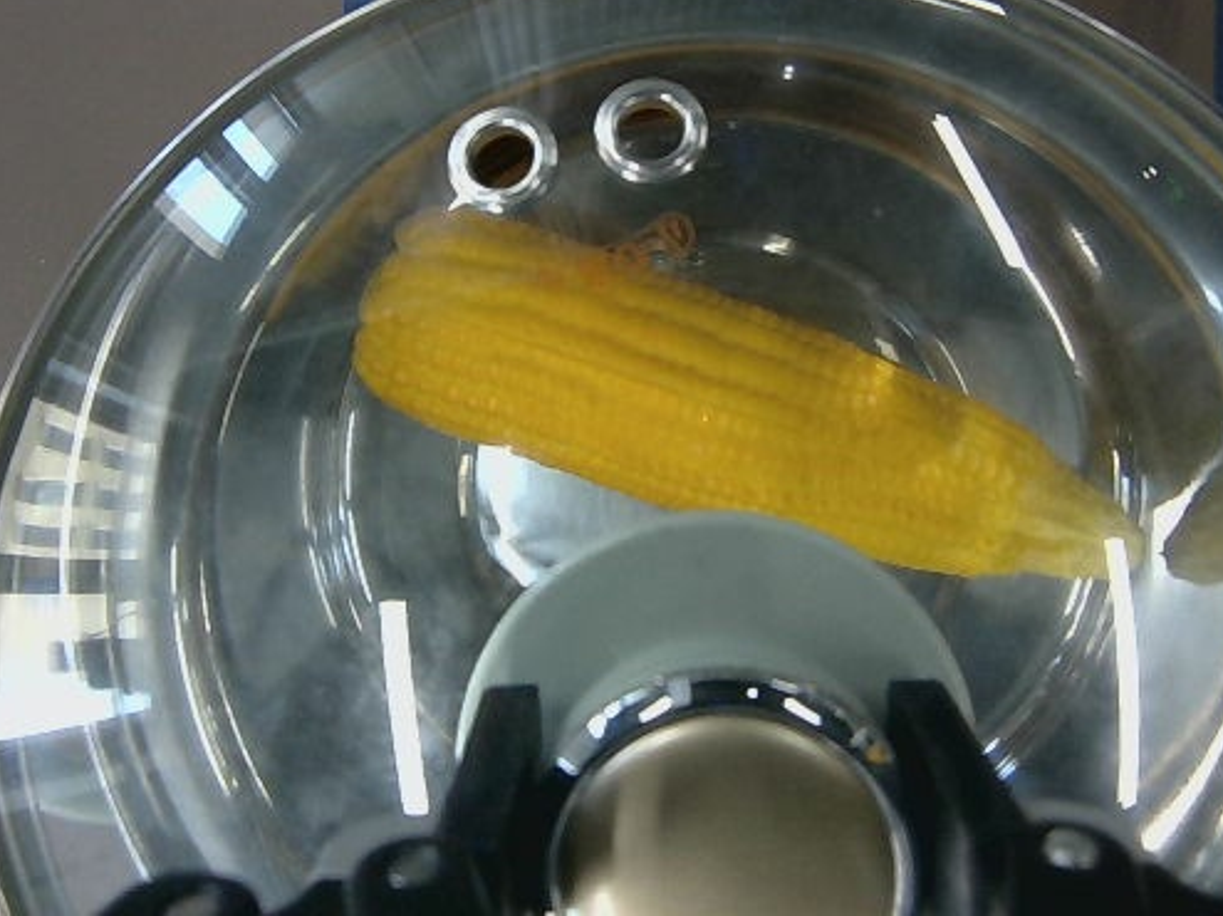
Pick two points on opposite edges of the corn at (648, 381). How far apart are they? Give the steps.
Real size ≈ 17.4 cm
Edge pixels: (370, 287), (1139, 547)
Size in the image = √((1139 − 370)² + (547 − 287)²) = 812 px
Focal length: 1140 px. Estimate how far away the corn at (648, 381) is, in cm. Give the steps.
Depth = focal length × real size ÷ size in the image = 1140 × 17.4 ÷ 812 = 24.4 cm
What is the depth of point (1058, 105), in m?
0.192
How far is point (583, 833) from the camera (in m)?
0.136
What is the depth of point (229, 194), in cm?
20.4
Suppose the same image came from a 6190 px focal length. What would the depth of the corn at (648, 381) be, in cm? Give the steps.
Depth = focal length × real size ÷ size in the image = 6190 × 17.4 ÷ 812 = 132.6 cm
